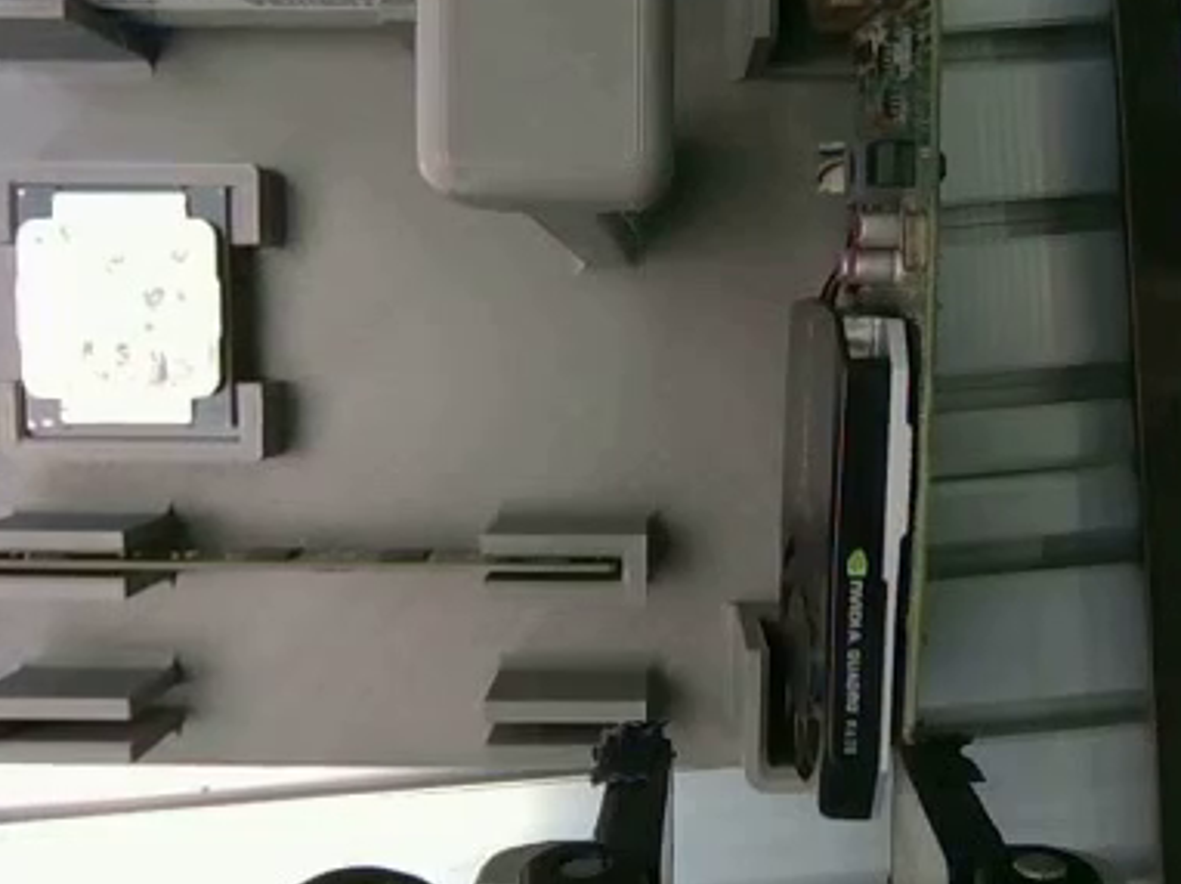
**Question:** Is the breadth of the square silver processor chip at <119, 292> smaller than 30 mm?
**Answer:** Nope.

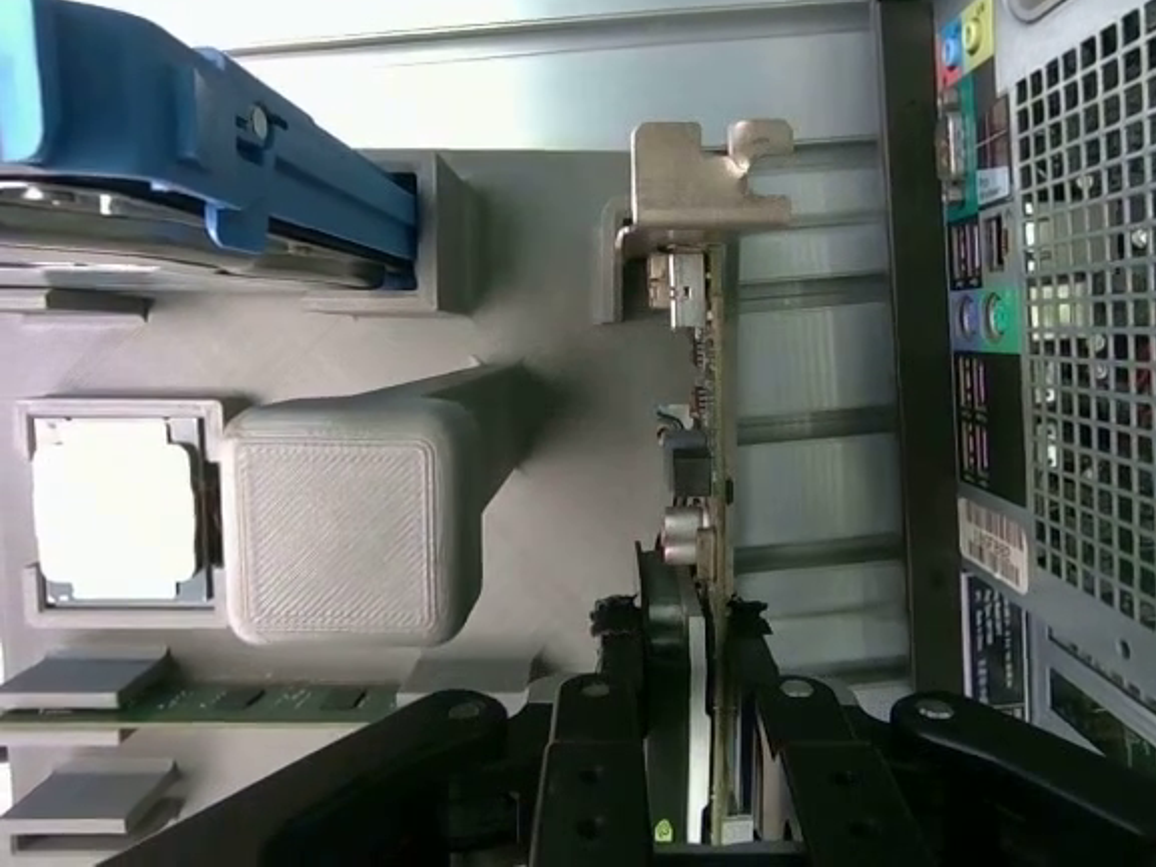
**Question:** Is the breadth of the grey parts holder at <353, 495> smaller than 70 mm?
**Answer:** Yep.

